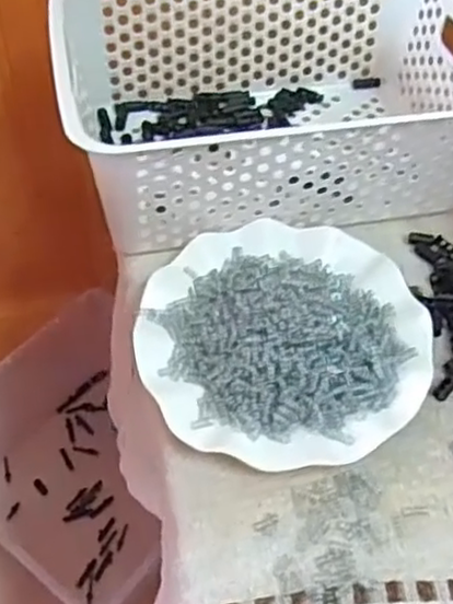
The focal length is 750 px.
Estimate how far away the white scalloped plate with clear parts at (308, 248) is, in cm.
47.8
